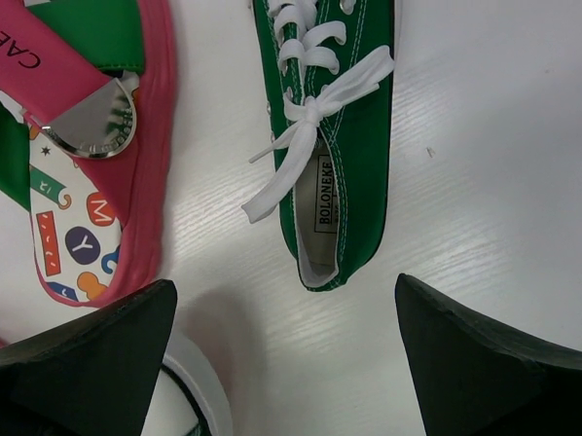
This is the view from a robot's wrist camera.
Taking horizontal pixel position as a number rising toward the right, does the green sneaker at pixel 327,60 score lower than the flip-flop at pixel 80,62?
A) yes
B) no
B
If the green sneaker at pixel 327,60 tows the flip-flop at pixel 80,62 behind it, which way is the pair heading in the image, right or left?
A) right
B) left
A
